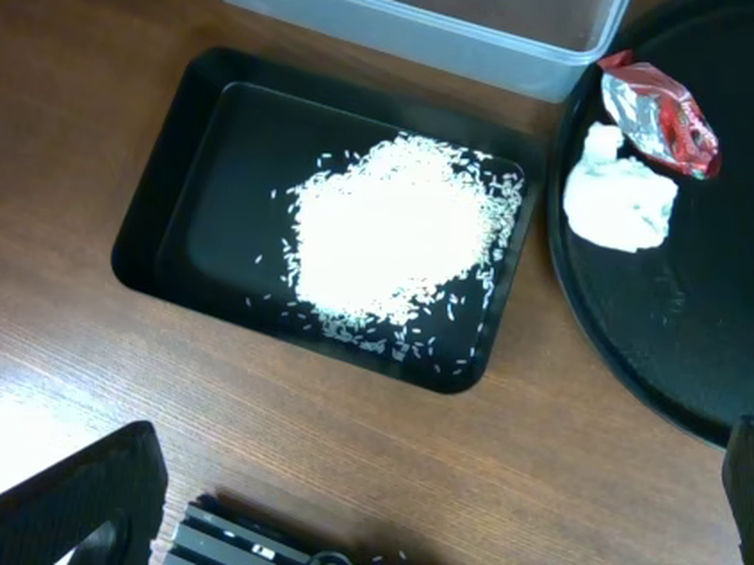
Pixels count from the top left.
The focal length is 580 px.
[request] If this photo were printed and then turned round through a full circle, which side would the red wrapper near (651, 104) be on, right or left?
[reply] right
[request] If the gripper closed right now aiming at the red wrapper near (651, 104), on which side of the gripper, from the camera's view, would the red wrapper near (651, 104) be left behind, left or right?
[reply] right
